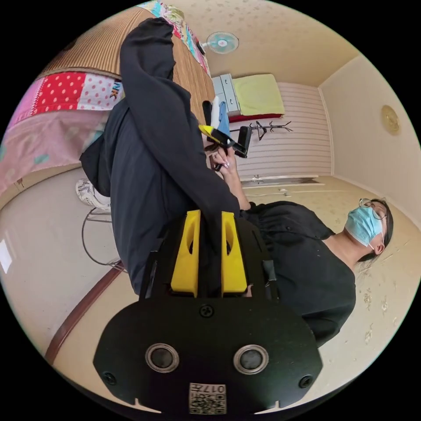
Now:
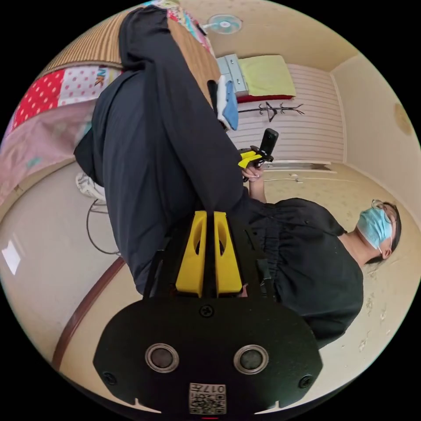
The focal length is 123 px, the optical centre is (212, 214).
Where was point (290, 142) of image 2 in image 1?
[279, 159]
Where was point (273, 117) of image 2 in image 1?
[263, 135]
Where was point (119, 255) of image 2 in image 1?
[113, 265]
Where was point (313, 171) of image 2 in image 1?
[302, 185]
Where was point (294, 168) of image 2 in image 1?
[283, 183]
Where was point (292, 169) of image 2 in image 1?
[281, 185]
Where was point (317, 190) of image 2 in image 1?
[305, 202]
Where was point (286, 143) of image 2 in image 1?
[275, 160]
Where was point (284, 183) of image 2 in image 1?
[273, 198]
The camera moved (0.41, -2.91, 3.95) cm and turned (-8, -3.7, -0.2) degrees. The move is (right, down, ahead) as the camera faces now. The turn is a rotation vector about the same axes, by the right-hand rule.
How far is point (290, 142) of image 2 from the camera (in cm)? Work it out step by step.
In image 1: (279, 159)
Lens distortion: too large to triangulate
Estimated depth ≈ 208.3 cm
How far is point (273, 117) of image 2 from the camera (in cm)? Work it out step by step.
In image 1: (263, 135)
Lens distortion: too large to triangulate
Estimated depth ≈ 189.0 cm
